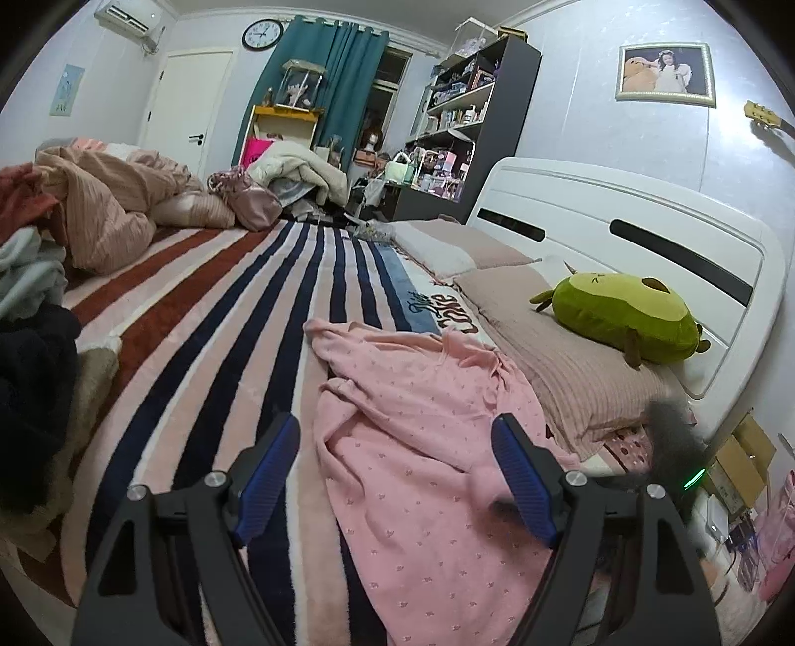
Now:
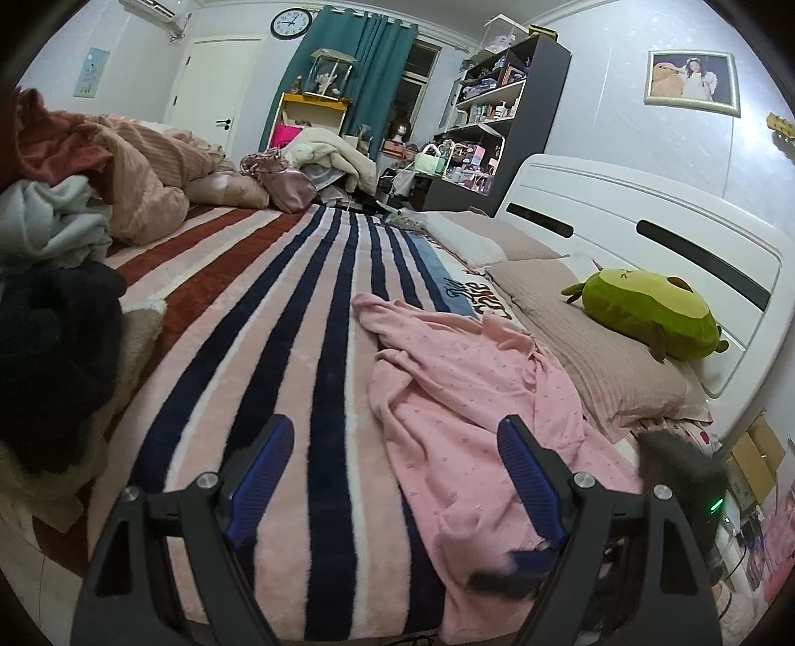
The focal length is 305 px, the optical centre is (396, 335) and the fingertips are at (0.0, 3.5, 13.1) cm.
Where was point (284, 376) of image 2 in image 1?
[230, 411]
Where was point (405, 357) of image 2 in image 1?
[351, 386]
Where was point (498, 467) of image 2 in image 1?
[445, 500]
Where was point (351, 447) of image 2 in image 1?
[291, 484]
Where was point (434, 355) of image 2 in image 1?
[382, 381]
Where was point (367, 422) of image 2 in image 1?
[309, 458]
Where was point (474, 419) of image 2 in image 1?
[422, 449]
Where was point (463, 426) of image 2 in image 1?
[409, 458]
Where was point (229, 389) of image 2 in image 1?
[178, 426]
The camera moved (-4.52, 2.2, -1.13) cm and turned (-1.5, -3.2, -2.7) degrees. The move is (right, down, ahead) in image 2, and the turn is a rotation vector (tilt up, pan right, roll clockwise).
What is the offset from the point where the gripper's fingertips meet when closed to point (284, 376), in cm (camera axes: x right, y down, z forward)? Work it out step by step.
Match in image 1: (230, 411)
Lens distortion: too large to triangulate
Depth ≈ 30.5 cm
Right of the camera ≈ -11.8 cm
Down from the camera ≈ 4.3 cm
From the fingertips = (right, down, depth) - fingertips = (-11.8, 4.3, 30.5) - (0.0, 3.5, 13.1) = (-11.8, 0.8, 17.4) cm
Between the fingers? no
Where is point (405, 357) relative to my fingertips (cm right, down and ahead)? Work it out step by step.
Match in image 1: (351, 386)
Lens distortion: small
Corrected for the turn = (351, 386) rotated by (1.5, 3.2, 2.7) degrees = (366, 376)
Shift in x = 366 - 405 = -39 px
Pixels from centre = 366 - 396 = -30 px
Depth = (focal length × move right - pixels from centre × move ahead) / shift = (305 × (-4.52) - (-30) × (-1.13)) / (-39) = (-1378.6 - 33.9) / (-39) = -1412.5 / (-39) = 36.2 cm
Right of the camera = (x - centre x) × depth / focal length = (405 - 396) × 36.2 / 305 = 1.1 cm
Down from the camera = (y - centre y) × depth / focal length = (357 - 335) × 36.2 / 305 = 2.6 cm
From the fingertips = (right, down, depth) - fingertips = (1.1, 2.6, 36.2) - (0.0, 3.5, 13.1) = (1.1, -0.9, 23.1) cm
Between the fingers? no
